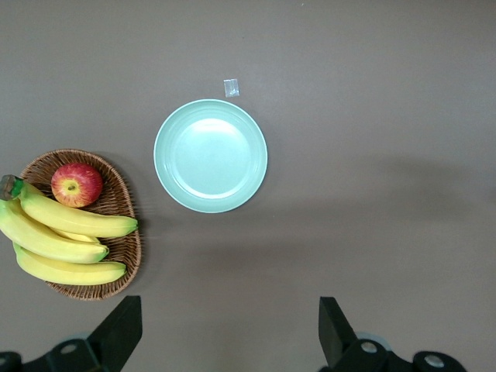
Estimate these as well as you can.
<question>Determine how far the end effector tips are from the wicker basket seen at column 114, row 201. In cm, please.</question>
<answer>45.0 centimetres</answer>
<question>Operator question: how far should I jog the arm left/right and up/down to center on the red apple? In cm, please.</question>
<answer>27.0 centimetres left, 4.7 centimetres up</answer>
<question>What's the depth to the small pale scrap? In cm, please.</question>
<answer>52.8 centimetres</answer>
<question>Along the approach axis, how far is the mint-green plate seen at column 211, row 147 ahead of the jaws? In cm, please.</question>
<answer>38.4 centimetres</answer>
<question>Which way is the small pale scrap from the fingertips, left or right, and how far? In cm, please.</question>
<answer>2.4 centimetres left</answer>
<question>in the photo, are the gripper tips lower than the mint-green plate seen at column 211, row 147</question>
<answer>yes</answer>
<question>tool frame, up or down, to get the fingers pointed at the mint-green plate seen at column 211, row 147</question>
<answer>up</answer>
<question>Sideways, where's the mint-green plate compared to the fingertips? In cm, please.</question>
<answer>6.1 centimetres left</answer>
